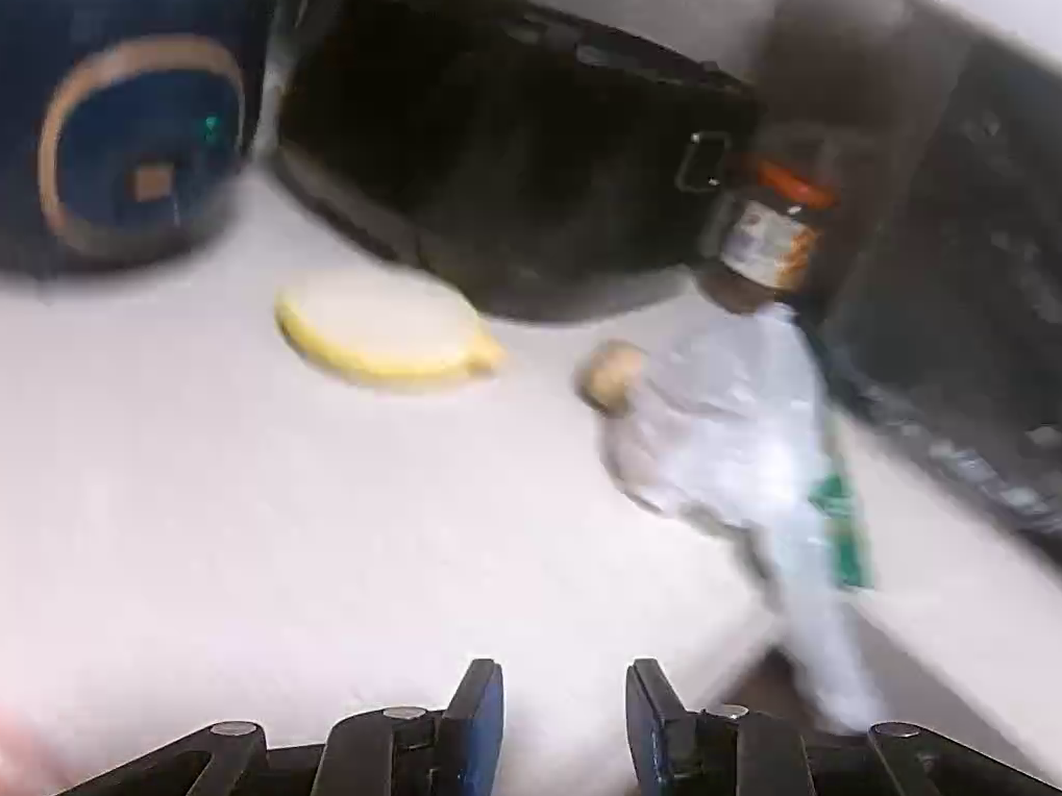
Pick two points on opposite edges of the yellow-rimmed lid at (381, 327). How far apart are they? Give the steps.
True size ≈ 11.8 cm
Edges: (275, 315), (498, 342)
Apparent size = √((498 - 275)² + (342 - 315)²) = 225 px
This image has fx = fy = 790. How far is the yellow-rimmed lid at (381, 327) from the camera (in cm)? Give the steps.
Distance from the camera = focal length · true size / apparent size = 790 · 11.8 / 225 = 41.4 cm
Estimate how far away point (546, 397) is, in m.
0.41
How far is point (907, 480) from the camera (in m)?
0.46
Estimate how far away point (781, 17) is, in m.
0.54
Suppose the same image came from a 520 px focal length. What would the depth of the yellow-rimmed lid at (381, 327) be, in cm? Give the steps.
Distance from the camera = focal length · true size / apparent size = 520 · 11.8 / 225 = 27.3 cm
